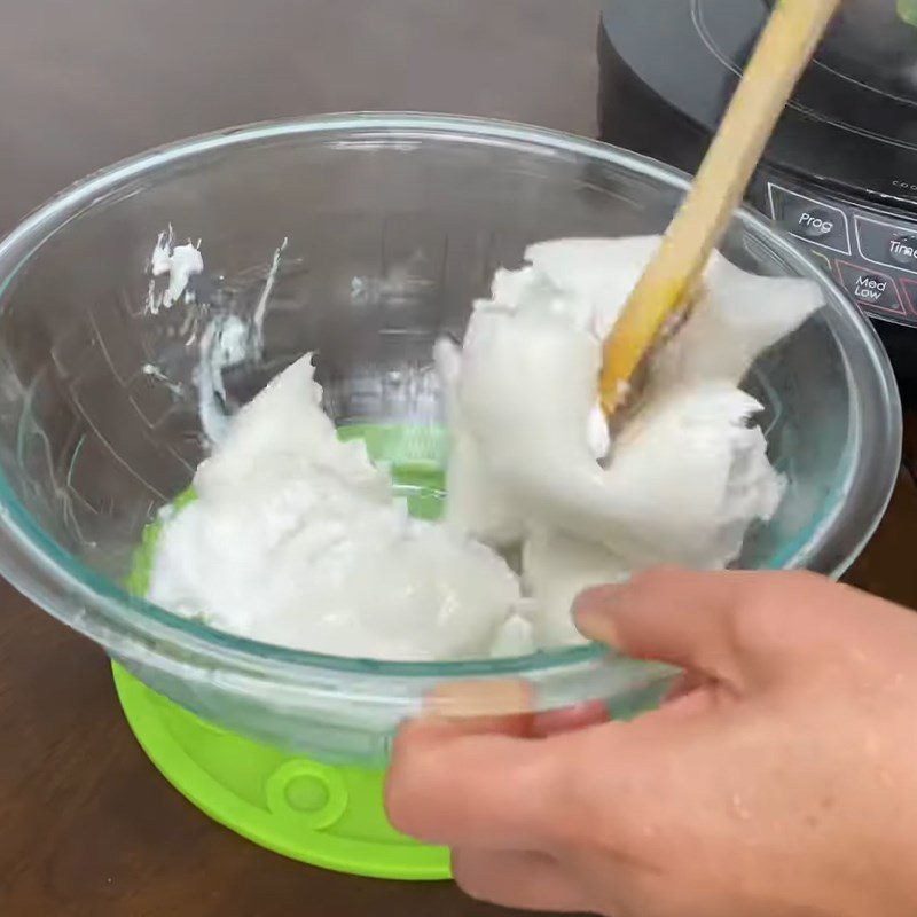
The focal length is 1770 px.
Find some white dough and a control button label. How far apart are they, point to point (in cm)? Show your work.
White dough: at (507, 476), depth ≈ 45.3 cm
Control button label: at (809, 219), depth ≈ 48.1 cm
Difference in the image plane ≈ 10.8 cm
Depth difference = 48.1 − 45.3 = 2.8 cm
Straight-line distance = √(difference in the image plane² + depth difference²) = √(10.8² + 2.8²) = 11.2 cm
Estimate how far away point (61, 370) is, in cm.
47.1
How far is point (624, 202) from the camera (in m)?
0.505
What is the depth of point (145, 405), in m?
0.504
